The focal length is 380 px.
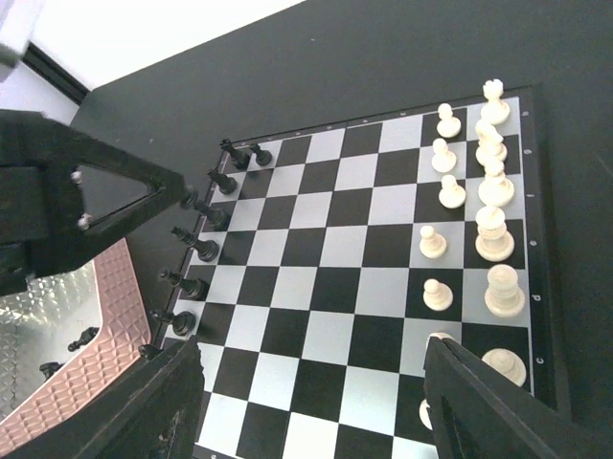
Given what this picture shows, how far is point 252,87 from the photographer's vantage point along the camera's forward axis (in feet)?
1.464

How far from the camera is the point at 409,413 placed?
195 mm

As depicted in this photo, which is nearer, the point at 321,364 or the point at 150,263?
the point at 321,364

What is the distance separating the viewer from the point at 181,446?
0.081 m

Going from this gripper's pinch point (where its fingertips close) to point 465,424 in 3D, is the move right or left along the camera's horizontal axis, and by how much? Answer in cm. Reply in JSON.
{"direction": "right", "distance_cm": 2.9}

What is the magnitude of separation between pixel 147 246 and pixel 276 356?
220mm

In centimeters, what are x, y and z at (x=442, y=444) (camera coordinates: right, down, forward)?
(3.1, 4.8, 8.3)

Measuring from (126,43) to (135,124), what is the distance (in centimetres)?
21.2

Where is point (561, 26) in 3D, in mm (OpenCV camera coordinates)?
(198, -156, 283)

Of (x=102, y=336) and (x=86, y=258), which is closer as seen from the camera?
(x=86, y=258)

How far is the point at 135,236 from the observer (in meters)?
0.415

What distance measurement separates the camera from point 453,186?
0.225 m

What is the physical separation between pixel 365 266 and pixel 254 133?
220 mm

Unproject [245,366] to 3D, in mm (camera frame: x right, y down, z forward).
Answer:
(-39, 93, 255)

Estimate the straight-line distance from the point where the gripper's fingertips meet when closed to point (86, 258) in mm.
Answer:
125

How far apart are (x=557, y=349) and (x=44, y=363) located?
42.3 cm

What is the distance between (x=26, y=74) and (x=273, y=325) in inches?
29.52

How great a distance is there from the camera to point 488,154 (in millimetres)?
234

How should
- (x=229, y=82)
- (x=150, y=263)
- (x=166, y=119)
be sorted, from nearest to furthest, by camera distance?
(x=150, y=263), (x=229, y=82), (x=166, y=119)

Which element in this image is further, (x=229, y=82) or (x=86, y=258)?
(x=229, y=82)

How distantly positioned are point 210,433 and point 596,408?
216 millimetres

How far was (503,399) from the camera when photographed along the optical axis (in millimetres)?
61

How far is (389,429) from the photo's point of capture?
19.6 centimetres

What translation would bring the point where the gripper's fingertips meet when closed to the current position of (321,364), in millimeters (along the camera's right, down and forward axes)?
(9, 49, 135)

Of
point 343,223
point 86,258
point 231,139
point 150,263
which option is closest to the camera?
point 86,258

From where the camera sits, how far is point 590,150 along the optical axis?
0.754 feet

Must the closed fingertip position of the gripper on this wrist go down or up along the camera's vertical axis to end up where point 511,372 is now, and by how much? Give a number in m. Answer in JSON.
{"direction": "down", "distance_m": 0.033}
